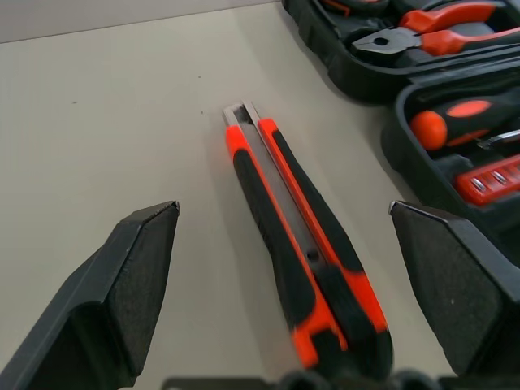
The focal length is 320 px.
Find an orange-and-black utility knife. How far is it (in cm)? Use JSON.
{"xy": [335, 317], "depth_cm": 12.1}
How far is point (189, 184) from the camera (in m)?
0.161
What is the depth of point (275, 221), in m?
0.140
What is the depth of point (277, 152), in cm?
16.1
